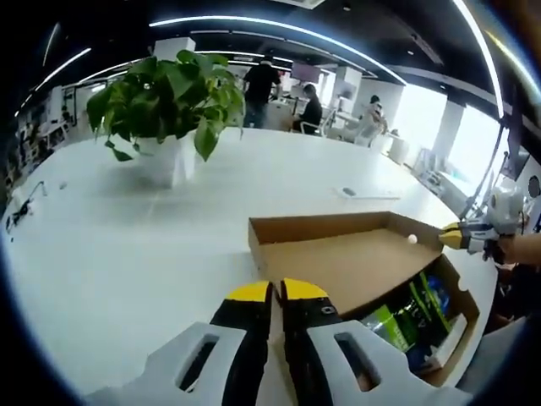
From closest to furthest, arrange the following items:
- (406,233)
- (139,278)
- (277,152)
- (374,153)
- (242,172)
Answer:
(139,278) → (406,233) → (242,172) → (277,152) → (374,153)

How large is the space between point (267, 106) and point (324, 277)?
288.0cm

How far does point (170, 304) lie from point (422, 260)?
0.354 meters

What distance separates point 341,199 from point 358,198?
0.069m

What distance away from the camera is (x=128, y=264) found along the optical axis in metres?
0.189

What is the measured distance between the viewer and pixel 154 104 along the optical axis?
0.661 ft

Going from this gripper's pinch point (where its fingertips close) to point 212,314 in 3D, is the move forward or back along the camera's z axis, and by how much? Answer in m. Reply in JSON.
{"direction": "forward", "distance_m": 0.051}

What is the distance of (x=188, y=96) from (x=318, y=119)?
96.46 inches

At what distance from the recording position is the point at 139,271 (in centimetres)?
18.8

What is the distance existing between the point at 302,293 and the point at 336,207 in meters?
0.347

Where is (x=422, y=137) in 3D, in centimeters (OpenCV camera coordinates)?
(399.2, -175.7, 345.6)

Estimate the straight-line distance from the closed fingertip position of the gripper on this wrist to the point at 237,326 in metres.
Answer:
0.064

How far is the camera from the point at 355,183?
0.546 meters

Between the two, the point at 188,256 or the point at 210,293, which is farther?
the point at 188,256

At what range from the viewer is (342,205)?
423 mm

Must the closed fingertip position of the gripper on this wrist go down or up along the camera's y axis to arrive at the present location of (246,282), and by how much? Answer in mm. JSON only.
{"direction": "down", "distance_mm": 59}

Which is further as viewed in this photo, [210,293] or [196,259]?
[196,259]

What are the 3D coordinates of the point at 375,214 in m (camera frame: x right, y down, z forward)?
(0.190, 0.025, 0.305)

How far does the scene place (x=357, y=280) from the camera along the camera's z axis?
167mm

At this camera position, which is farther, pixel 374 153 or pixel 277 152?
pixel 374 153

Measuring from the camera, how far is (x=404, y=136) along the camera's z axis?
3947 mm

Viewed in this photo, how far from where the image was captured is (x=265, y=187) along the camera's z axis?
0.429 m

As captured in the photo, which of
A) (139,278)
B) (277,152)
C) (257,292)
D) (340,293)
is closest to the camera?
(257,292)

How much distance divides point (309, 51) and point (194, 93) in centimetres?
613.3

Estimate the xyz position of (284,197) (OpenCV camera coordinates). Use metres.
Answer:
(0.017, -0.009, 0.408)

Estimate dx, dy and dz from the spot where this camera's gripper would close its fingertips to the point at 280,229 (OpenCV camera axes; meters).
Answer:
(0.007, -0.012, 0.119)

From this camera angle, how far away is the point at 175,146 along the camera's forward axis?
11.82 inches
